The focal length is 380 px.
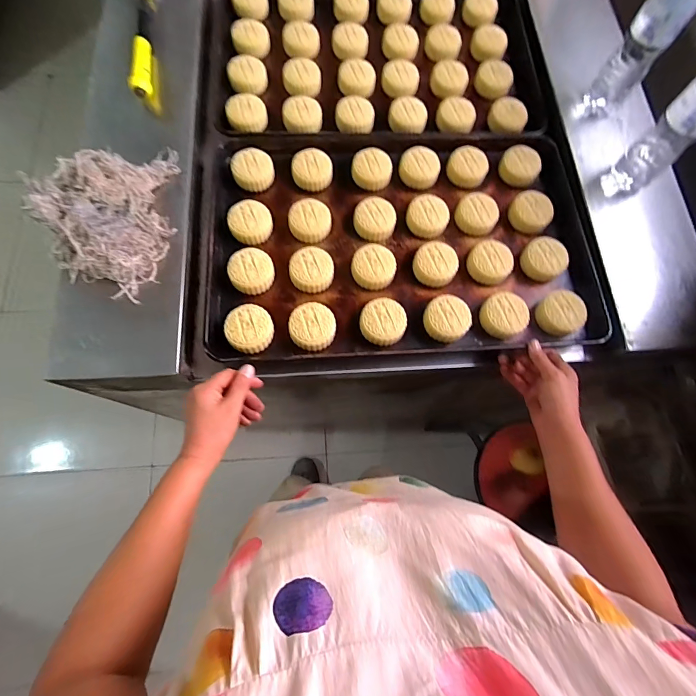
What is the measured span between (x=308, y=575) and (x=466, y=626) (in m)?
0.10

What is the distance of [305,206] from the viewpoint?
2.005 feet

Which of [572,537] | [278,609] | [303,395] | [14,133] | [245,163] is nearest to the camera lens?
[278,609]

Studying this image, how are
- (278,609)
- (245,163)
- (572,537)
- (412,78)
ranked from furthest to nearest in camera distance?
(412,78) > (245,163) > (572,537) > (278,609)

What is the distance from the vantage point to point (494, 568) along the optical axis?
25.8 cm

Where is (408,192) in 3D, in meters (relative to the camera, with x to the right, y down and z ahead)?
(0.108, -0.274, 0.677)

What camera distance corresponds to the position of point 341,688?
0.19 metres

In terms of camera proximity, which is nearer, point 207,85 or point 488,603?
point 488,603

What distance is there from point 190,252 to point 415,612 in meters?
0.56

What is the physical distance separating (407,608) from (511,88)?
885mm

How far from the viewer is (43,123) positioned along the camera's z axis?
178.9 centimetres

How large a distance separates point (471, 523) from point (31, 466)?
171.3cm

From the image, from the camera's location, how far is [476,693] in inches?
7.82

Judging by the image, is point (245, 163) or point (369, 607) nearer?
point (369, 607)

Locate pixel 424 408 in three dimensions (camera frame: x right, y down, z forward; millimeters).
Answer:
(271, 216, 1358)

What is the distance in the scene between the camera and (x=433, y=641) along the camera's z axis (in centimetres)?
22.3

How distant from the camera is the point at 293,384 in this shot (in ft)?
4.45

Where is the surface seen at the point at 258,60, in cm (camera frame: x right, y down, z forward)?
(-16.2, -52.1, 69.6)

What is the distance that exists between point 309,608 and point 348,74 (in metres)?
0.81

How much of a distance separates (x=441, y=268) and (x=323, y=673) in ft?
1.66

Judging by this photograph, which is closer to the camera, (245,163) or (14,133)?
(245,163)

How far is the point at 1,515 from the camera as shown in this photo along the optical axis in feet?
4.39

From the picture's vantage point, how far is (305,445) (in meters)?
1.37
